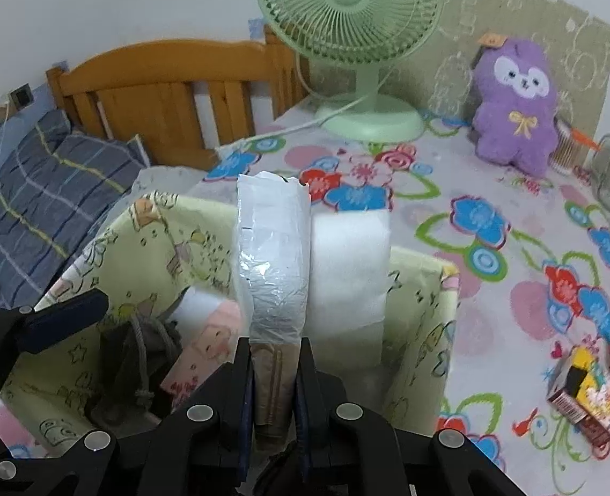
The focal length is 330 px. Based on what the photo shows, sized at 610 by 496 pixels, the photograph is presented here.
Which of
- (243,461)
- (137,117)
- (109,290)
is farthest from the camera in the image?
(137,117)

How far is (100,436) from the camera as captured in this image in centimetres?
5.8

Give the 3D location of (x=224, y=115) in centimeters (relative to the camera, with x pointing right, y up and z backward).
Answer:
(-17.8, 30.7, -70.0)

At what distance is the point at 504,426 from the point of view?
17.5 centimetres

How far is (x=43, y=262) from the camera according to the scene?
0.592 m

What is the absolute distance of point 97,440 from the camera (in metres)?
0.057

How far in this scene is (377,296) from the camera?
14.6 centimetres

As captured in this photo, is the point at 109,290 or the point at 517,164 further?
the point at 517,164

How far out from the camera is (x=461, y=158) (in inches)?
16.51

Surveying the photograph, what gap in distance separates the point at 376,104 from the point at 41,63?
4.109ft

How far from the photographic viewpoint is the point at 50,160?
733mm

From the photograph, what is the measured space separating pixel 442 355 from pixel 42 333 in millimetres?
175

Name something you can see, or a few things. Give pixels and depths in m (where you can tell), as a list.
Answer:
- plastic-wrapped pack (272, 263): 0.123 m
- purple plush toy (515, 102): 0.362 m
- small snack box (588, 394)
- white soft roll (349, 274): 0.141 m
- flowered tablecloth (542, 231): 0.315 m
- bin (430, 306): 0.153 m

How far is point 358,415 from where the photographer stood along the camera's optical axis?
7.6cm

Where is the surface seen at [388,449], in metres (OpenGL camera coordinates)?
(0.020, -0.044, -0.063)

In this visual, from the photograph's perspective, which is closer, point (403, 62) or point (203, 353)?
point (203, 353)

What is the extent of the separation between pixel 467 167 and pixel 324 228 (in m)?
0.353

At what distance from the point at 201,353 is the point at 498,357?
21.6cm
